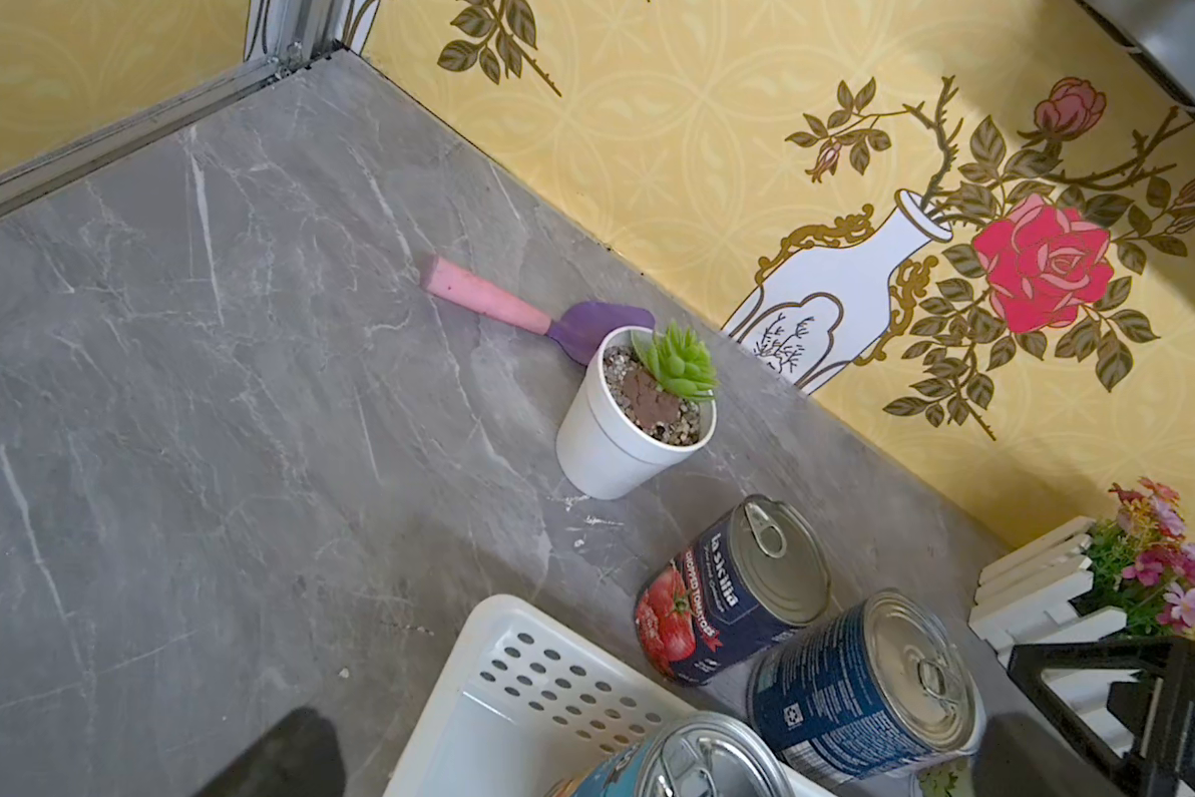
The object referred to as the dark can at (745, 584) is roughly thirteen centimetres long.
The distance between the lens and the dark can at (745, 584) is thirty-six centimetres.
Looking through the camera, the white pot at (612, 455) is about forty-three centimetres away.
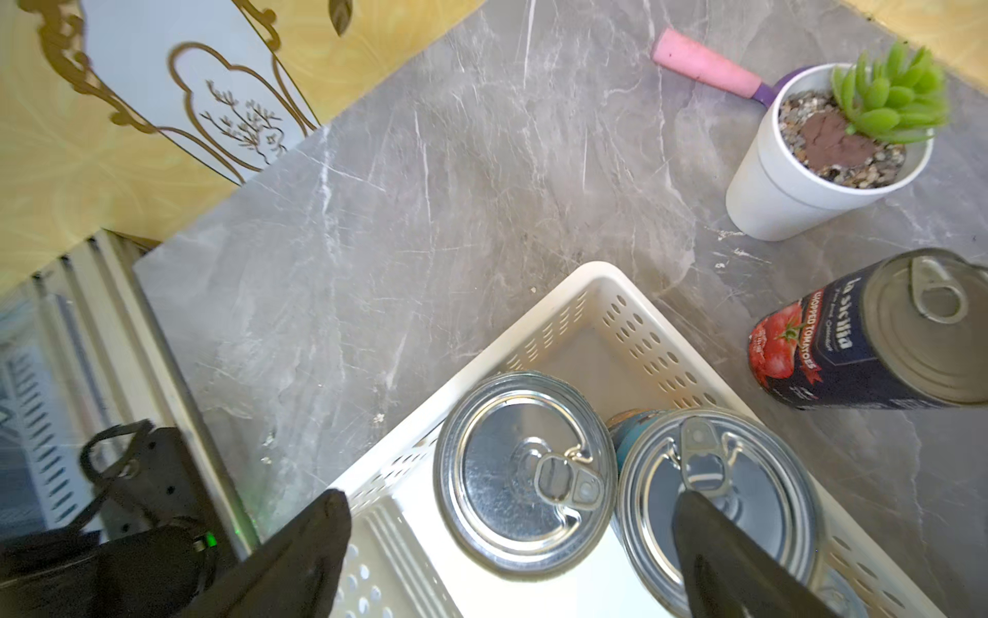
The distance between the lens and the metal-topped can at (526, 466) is seventeen centimetres.
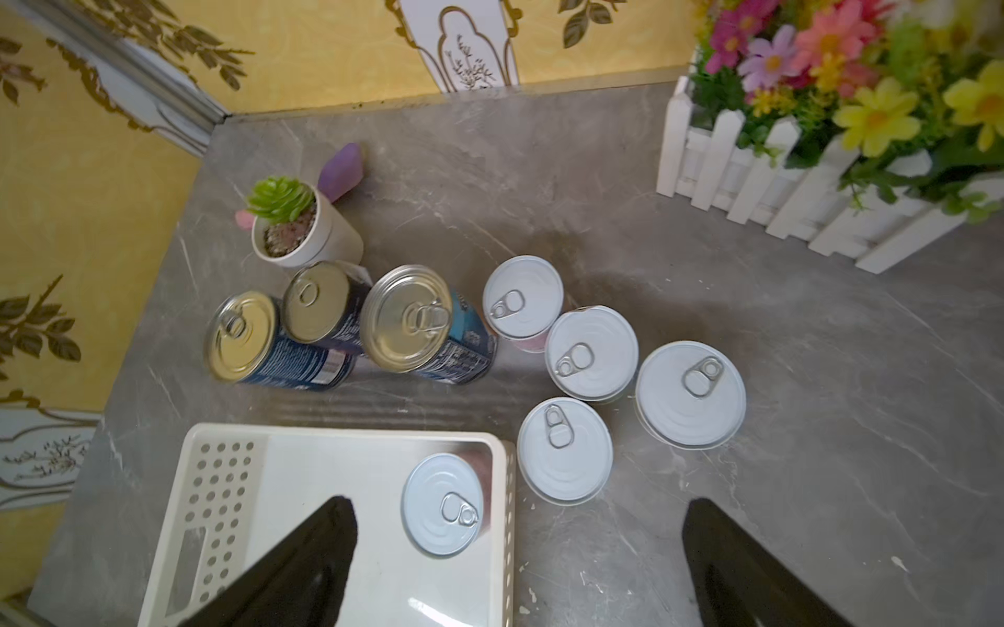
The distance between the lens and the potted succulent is thirty-nine centimetres.
